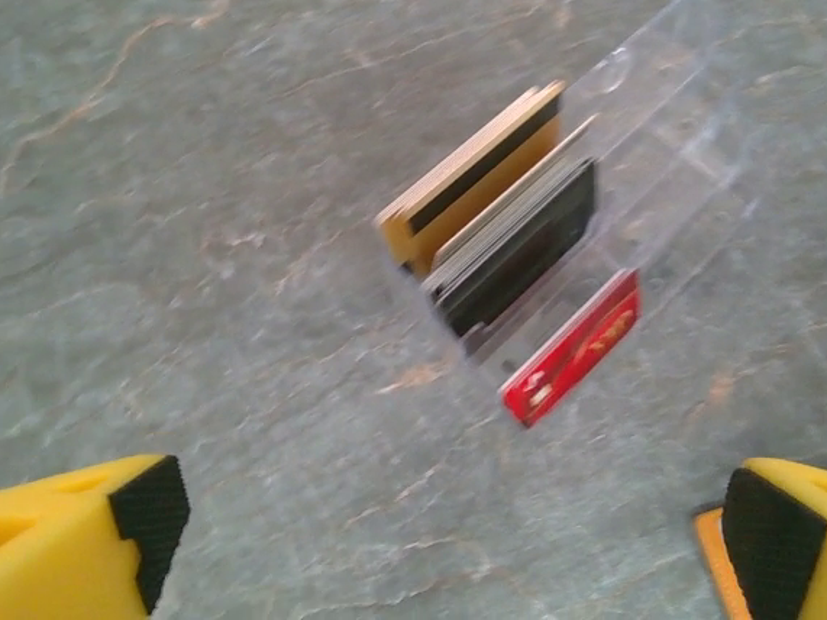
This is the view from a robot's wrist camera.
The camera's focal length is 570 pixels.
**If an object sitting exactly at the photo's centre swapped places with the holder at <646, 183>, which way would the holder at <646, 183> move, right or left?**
left

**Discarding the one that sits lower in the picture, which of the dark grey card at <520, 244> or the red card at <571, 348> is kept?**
the dark grey card

